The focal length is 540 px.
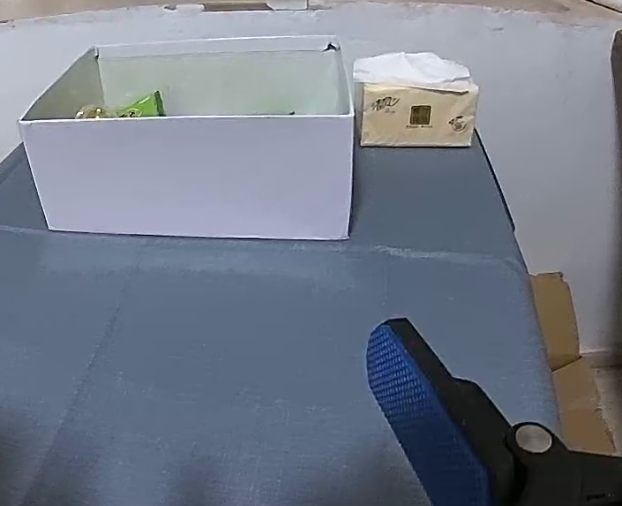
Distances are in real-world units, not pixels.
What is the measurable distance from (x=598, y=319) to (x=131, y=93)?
987mm

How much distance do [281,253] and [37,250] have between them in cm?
22.4

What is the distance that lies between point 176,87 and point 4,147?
41.0 centimetres

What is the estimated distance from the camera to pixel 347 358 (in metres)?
0.384

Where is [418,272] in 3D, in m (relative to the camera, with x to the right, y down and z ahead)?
(0.092, 0.018, 0.454)

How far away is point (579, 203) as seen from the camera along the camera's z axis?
846 millimetres

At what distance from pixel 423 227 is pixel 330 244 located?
92mm

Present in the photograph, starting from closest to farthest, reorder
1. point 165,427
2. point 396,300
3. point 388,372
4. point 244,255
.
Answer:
point 388,372, point 165,427, point 396,300, point 244,255

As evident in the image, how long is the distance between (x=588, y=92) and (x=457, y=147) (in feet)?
0.987

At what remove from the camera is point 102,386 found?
1.146ft

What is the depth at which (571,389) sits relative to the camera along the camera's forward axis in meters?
0.825

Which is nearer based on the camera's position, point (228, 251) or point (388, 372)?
point (388, 372)

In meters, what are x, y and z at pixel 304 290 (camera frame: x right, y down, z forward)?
(-0.004, 0.030, 0.434)

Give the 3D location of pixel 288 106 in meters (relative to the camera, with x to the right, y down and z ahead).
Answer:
(-0.022, -0.166, 0.608)

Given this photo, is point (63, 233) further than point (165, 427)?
Yes

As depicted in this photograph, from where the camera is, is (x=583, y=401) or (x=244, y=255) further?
(x=583, y=401)

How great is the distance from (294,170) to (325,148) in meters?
0.032

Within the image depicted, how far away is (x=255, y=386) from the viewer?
36.1cm

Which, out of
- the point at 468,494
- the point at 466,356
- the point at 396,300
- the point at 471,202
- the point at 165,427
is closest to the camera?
the point at 468,494

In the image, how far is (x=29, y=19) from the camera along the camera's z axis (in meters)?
0.659

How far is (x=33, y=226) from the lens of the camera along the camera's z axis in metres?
0.481

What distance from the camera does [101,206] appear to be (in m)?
0.454

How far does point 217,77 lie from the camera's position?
1.915 ft
